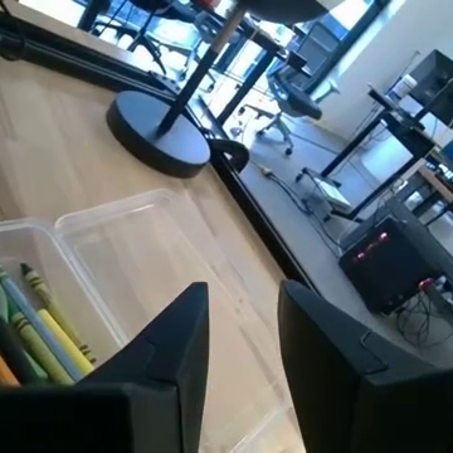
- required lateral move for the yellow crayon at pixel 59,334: left
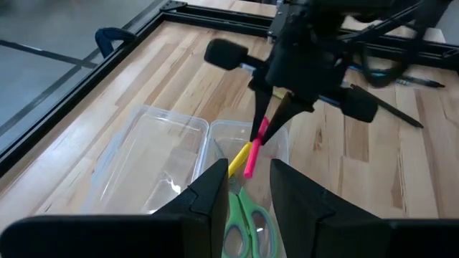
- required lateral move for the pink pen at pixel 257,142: right
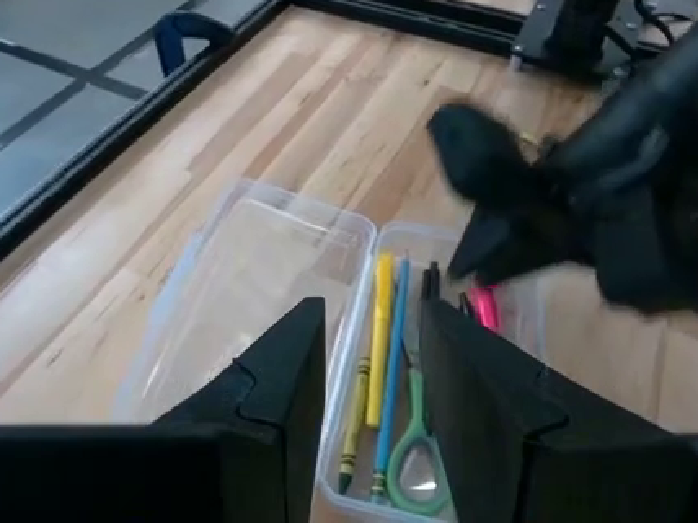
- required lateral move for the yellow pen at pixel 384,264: right
